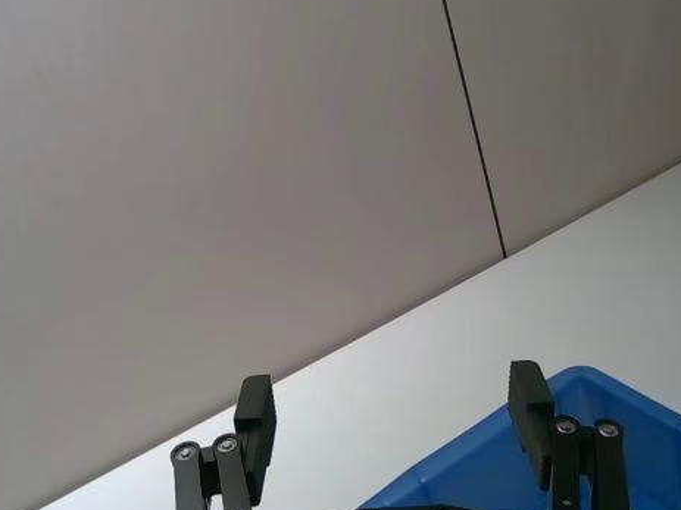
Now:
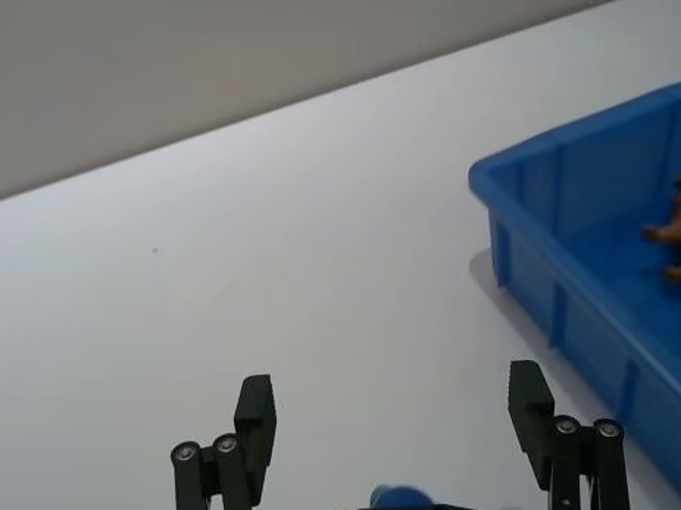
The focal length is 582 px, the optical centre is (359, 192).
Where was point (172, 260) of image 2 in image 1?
out of view
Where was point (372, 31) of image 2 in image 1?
[275, 336]
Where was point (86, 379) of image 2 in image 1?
out of view
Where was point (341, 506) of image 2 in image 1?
out of view
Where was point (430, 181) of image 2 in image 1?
[331, 506]
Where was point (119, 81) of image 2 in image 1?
[22, 437]
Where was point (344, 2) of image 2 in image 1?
[243, 316]
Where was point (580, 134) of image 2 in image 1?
[436, 470]
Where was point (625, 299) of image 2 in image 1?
out of view
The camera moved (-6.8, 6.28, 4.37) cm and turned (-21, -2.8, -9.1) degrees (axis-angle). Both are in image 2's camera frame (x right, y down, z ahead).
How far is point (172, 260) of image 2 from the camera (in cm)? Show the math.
Match in image 1: out of view, so can't triangulate
Depth ≈ 36.7 cm
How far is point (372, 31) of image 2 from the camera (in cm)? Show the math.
Match in image 1: (275, 336)
Lens distortion: small
Without the rotation = (275, 336) rotated by (21, 2.8, 9.1) degrees = (301, 108)
Shift in y = 108 − 31 = 77 px
Pixels from centre = 108 − 192 = -84 px
Depth = (focal length × move down − pixels from centre × move ahead) / shift = (582 × 6.28 − (-84) × 4.37) / 77 = (3654.96 − (-367.08)) / 77 = 4022.04 / 77 = 52.2 cm
